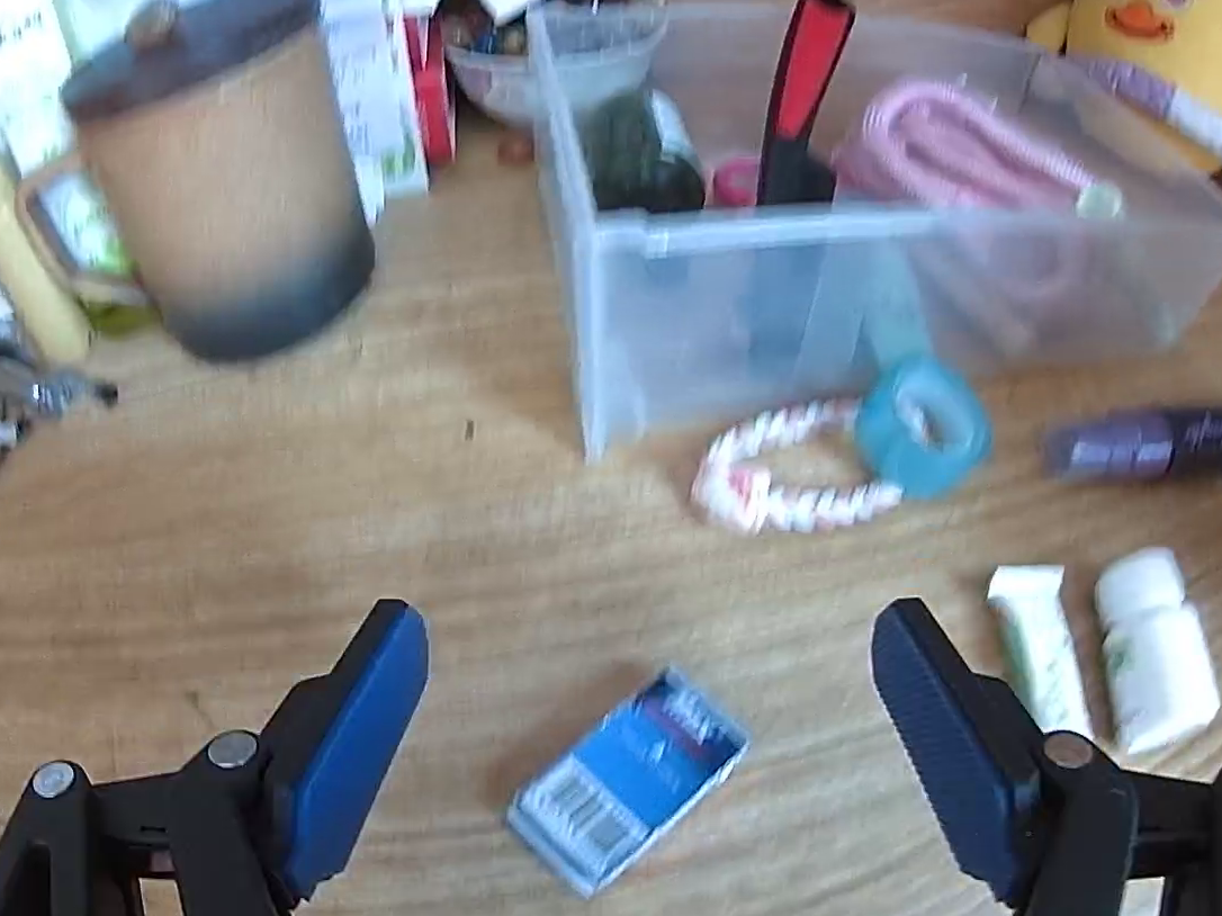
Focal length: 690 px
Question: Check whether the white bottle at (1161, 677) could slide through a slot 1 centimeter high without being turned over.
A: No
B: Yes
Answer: A

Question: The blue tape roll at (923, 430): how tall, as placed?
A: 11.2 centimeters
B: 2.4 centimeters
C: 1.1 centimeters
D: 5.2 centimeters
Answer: B

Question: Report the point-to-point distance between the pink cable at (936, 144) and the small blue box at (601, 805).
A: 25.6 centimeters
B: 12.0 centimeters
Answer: A

